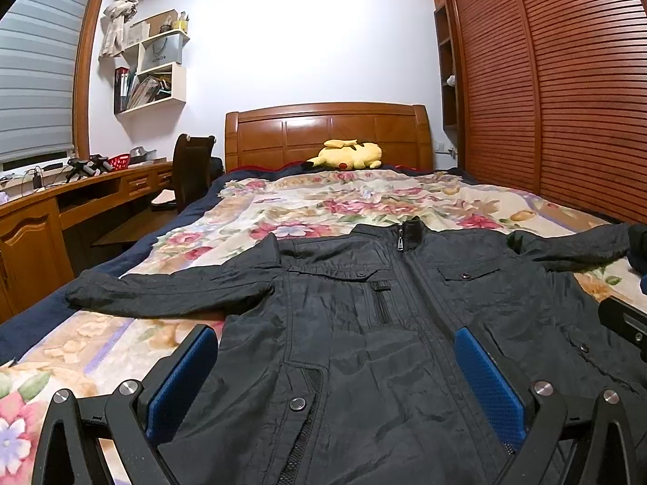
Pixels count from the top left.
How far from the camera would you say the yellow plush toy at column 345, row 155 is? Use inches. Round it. Somewhere near 62 in.
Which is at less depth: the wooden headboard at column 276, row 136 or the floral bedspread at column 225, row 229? That would be the floral bedspread.
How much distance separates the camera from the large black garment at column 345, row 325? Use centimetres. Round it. It's roughly 30 cm from the lens.
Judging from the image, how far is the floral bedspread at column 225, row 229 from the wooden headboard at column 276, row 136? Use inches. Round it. ~46 in
